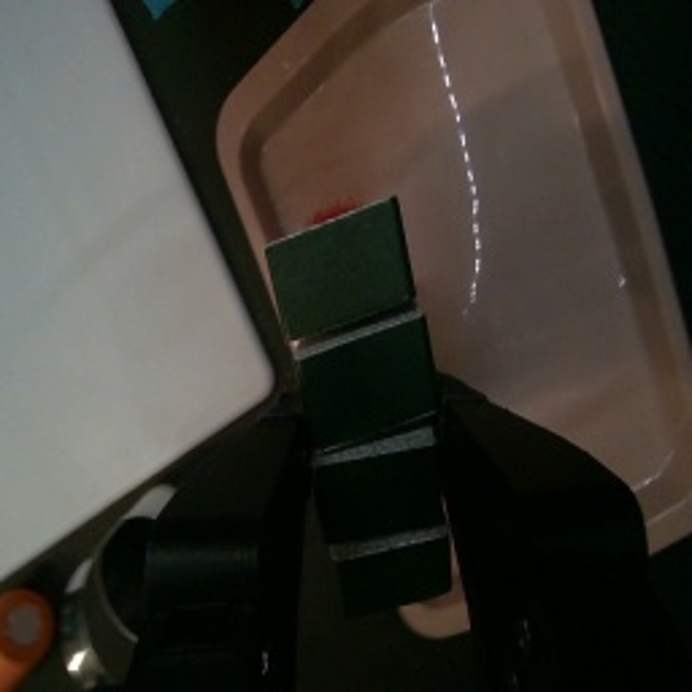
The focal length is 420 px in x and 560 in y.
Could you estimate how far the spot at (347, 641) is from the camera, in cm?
23.3 cm
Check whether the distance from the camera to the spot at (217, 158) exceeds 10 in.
no
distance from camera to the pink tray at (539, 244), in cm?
18.7 cm
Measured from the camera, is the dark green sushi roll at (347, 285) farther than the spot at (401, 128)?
no
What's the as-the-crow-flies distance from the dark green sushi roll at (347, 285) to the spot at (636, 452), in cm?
16.8 cm
